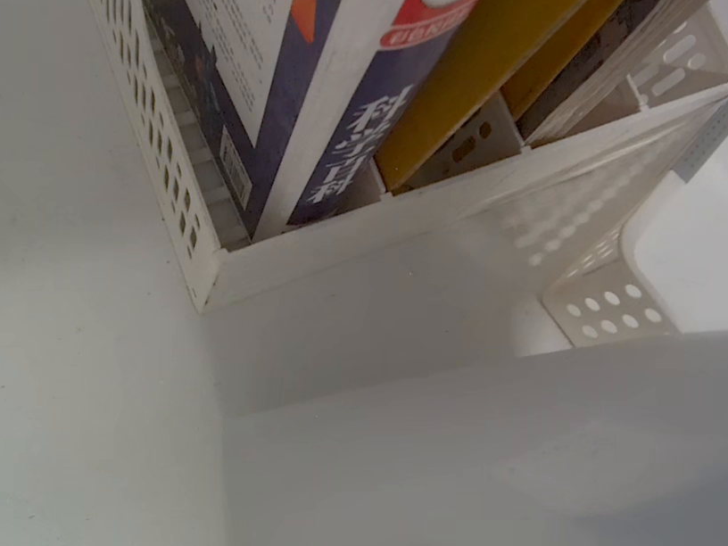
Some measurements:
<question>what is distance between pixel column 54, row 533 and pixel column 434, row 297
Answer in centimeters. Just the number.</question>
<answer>23.6</answer>
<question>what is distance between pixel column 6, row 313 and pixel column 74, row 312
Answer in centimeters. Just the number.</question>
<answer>3.3</answer>
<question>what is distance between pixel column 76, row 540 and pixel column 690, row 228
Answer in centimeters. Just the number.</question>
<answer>43.1</answer>
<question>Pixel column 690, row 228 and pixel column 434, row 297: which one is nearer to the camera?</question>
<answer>pixel column 434, row 297</answer>
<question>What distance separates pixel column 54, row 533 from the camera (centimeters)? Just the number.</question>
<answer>26.5</answer>
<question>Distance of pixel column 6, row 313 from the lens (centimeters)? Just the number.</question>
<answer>28.0</answer>
